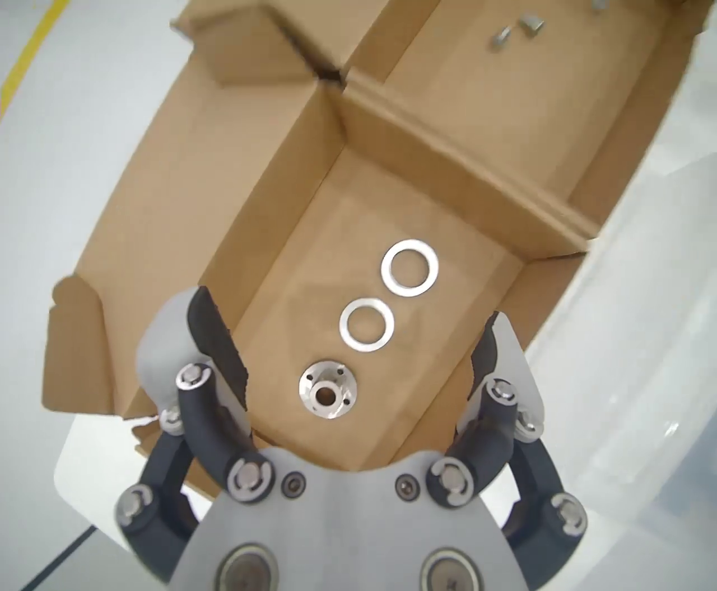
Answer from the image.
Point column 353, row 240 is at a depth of 25 cm.
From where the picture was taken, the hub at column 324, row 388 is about 26 cm away.
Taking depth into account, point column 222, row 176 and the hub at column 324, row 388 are 21 cm apart.
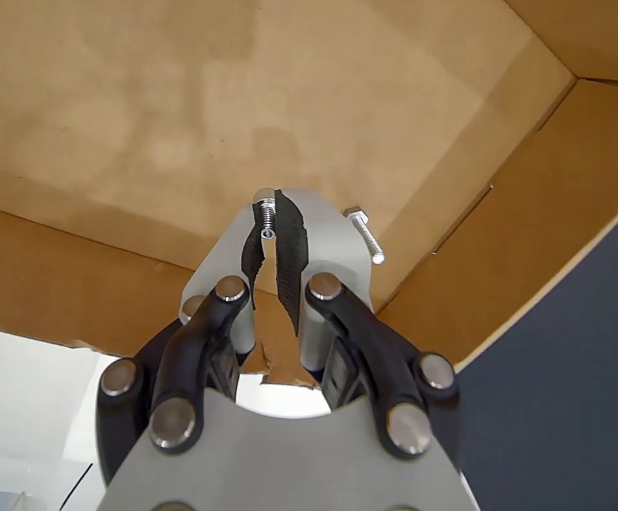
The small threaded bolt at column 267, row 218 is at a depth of 12 cm.
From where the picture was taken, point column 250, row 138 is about 15 cm away.
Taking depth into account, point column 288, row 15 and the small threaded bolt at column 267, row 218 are 9 cm apart.
